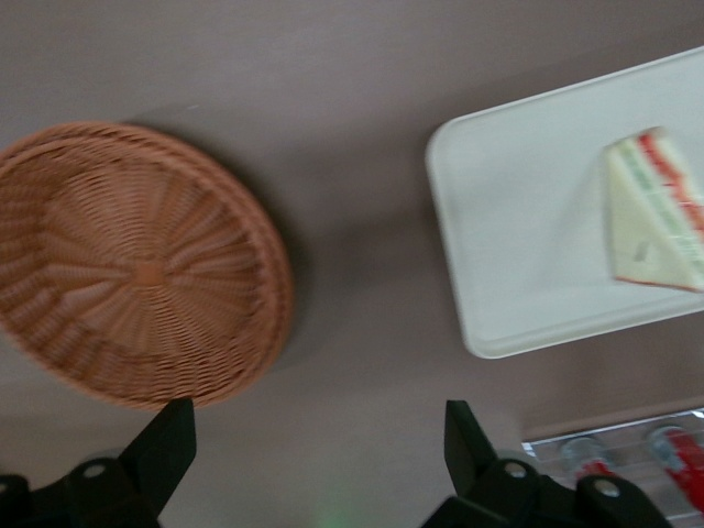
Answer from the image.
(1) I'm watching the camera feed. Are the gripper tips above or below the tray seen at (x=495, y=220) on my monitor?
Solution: In the picture, the gripper tips are below the tray seen at (x=495, y=220).
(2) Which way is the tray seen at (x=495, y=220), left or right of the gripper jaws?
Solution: Should be right.
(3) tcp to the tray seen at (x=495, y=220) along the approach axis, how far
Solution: About 0.269m along the axis.
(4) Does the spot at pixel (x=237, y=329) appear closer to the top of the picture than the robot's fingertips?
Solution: Yes.
